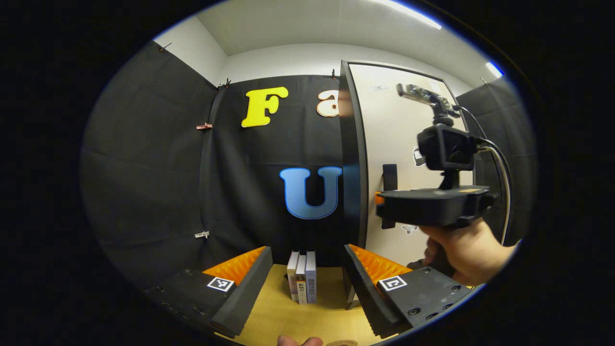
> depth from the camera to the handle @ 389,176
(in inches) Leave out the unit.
10.7
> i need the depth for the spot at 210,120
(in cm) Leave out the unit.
82.0
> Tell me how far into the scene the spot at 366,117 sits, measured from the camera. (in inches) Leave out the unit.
12.3
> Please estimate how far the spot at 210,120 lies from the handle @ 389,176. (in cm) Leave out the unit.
105.8
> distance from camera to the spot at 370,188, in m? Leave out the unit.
0.304
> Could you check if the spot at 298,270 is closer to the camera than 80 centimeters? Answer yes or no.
yes
